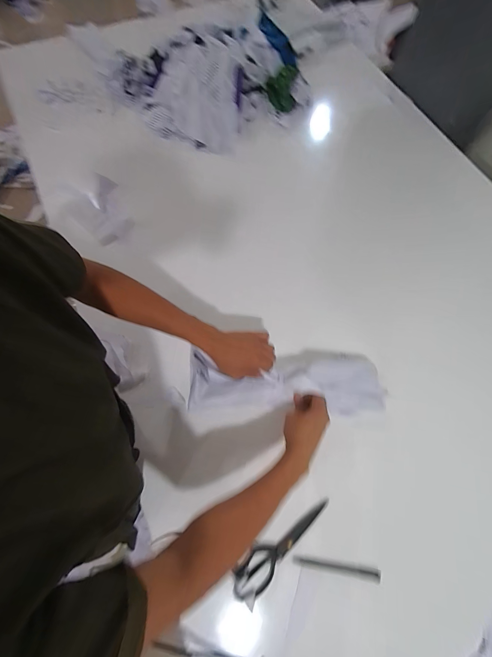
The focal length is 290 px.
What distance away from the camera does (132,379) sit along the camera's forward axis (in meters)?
0.618

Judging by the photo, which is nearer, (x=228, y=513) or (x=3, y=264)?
(x=3, y=264)

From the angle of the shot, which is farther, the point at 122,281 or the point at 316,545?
the point at 316,545

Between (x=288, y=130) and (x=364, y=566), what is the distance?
44.54 inches

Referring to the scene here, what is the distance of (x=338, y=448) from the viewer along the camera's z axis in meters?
0.598

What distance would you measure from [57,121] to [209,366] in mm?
983

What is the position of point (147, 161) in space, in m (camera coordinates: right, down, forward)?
(-0.327, -0.550, 0.955)

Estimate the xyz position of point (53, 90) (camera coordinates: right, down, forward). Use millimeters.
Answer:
(-680, -838, 1017)

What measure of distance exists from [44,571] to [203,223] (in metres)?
0.978

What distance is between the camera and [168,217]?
1.028 meters

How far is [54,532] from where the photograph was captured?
0.225 meters

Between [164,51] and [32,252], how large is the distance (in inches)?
44.44

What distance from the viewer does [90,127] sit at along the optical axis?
3.146 feet

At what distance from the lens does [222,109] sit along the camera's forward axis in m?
0.890

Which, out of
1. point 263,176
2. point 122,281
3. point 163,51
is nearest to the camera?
point 122,281

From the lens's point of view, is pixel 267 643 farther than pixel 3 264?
Yes

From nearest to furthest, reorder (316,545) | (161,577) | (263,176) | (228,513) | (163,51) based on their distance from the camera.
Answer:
1. (161,577)
2. (228,513)
3. (316,545)
4. (263,176)
5. (163,51)

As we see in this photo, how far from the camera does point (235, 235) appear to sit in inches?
40.11

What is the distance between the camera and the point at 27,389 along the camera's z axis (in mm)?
243

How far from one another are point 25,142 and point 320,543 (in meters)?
1.333

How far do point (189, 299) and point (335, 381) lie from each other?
395 mm

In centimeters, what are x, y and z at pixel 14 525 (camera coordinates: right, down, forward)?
(-16.0, 13.6, 19.9)

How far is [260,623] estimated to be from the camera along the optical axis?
1.703 ft
